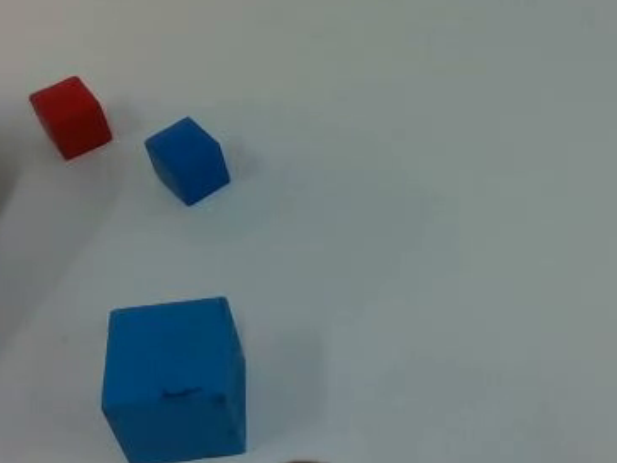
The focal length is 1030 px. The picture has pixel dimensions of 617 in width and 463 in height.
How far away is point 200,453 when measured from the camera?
1.448 feet

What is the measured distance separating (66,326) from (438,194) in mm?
195

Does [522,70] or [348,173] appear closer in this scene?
[348,173]

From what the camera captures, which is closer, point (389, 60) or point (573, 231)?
point (573, 231)

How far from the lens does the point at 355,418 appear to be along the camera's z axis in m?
0.448

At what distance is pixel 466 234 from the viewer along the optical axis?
1.678 ft

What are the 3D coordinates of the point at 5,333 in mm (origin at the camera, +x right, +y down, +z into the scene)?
(-143, 49, 503)

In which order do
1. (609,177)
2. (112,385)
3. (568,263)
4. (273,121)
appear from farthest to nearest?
(273,121) → (609,177) → (568,263) → (112,385)

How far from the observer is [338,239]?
519mm

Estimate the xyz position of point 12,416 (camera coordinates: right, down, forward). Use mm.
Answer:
(-131, 82, 471)

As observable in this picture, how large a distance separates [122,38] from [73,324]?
21.9 centimetres

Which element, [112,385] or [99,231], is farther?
[99,231]

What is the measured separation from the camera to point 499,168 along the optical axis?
54.0 centimetres

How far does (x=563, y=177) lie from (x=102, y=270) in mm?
240

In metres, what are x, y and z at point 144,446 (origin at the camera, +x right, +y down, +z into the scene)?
(-0.068, 0.090, 0.435)

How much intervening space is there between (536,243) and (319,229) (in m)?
0.109

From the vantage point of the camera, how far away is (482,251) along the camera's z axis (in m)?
0.503

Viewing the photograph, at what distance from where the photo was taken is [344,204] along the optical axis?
1.755ft

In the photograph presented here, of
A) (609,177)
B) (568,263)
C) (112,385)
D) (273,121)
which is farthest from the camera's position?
(273,121)

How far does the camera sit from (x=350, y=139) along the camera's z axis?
1.861 ft

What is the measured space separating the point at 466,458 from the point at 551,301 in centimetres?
9.3

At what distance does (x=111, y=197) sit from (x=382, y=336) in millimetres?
173

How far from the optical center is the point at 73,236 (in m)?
0.540
